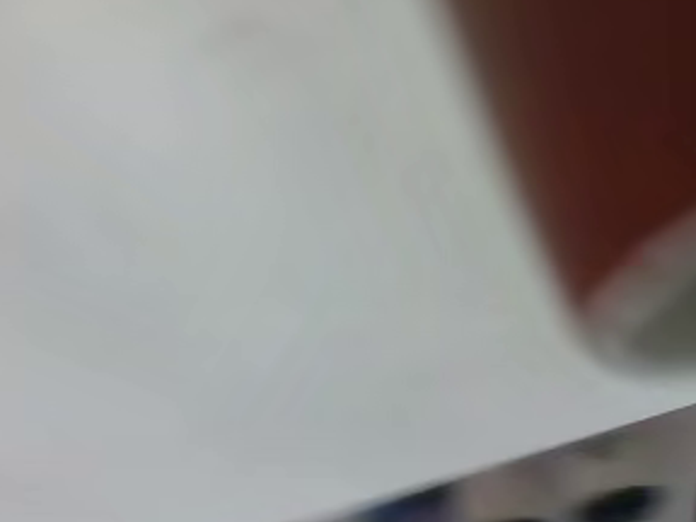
Which one is closer up, point x=549, y=397 or point x=223, y=341? Reply in plain English.
The nearer one is point x=223, y=341.
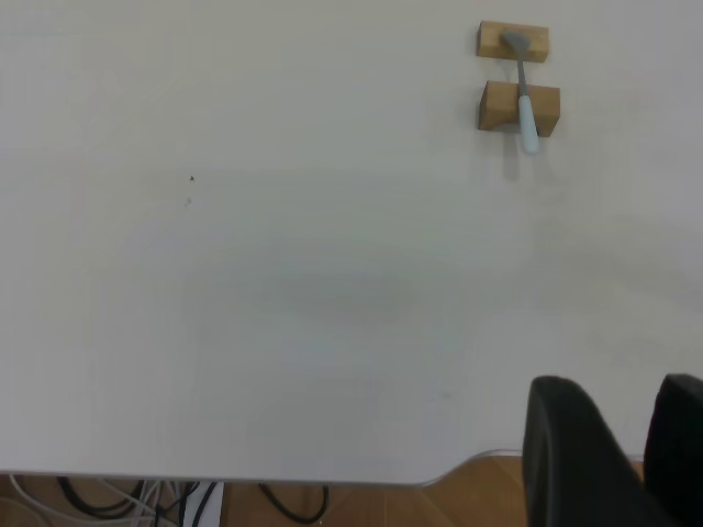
Which one is closer up, point x=443, y=414 or point x=399, y=121? Reply in plain English.
The nearer one is point x=443, y=414.
